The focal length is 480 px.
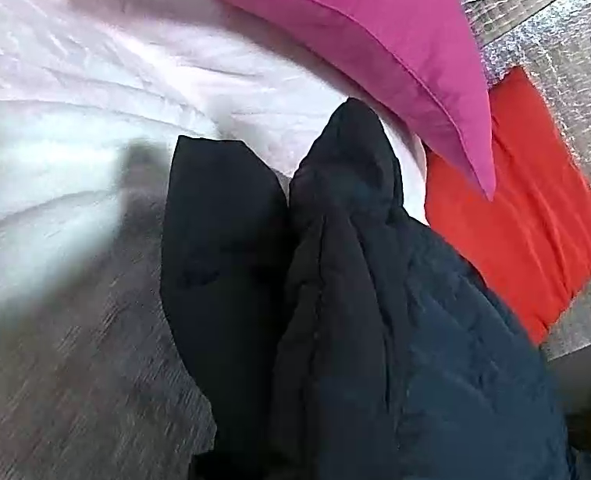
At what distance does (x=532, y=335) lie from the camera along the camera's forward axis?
0.73 m

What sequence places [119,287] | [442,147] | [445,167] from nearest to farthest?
1. [119,287]
2. [442,147]
3. [445,167]

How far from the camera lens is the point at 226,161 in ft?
0.57

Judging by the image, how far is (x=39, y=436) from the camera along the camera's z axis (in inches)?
4.70

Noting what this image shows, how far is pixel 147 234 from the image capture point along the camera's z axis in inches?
8.01

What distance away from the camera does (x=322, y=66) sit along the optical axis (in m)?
0.39

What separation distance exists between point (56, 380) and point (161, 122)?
173 mm

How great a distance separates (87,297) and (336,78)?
300mm

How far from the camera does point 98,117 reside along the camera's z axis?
0.22 meters

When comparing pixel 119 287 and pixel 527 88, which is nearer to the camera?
pixel 119 287

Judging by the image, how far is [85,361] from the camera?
0.482 ft

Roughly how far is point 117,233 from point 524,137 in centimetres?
72.8

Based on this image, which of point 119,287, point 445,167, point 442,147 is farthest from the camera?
point 445,167

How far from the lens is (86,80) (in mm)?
239

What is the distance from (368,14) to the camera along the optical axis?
0.29 m

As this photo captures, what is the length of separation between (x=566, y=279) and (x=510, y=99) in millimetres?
327

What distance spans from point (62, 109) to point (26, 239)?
78 mm

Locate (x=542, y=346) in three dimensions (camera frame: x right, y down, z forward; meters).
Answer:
(0.561, 0.220, 0.964)

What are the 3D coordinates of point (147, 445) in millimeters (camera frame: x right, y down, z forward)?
(-51, 68, 148)

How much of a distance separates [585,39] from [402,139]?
54.6cm

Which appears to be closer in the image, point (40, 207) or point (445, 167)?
point (40, 207)

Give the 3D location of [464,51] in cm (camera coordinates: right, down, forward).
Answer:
(14.2, -16.8, 37.5)

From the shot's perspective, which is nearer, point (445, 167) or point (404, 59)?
point (404, 59)
